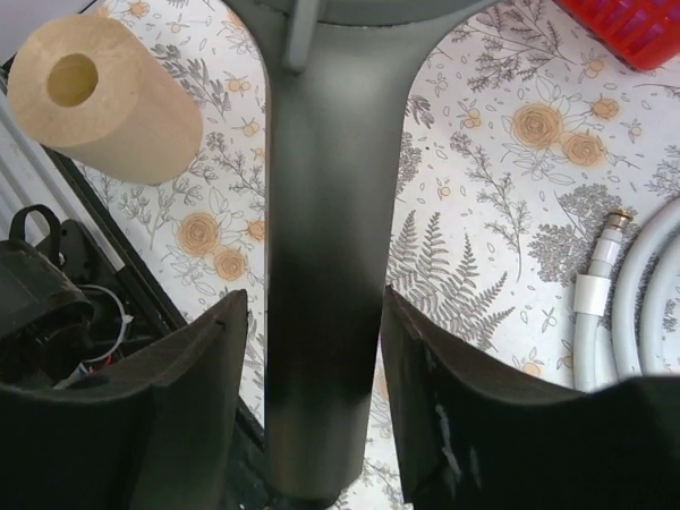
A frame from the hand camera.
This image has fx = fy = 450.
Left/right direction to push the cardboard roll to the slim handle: right.
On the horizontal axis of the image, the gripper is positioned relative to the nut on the left.
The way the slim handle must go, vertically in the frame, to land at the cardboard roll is up.
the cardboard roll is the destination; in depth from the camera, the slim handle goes farther
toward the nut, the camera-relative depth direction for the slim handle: farther
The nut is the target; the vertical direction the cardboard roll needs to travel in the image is down.
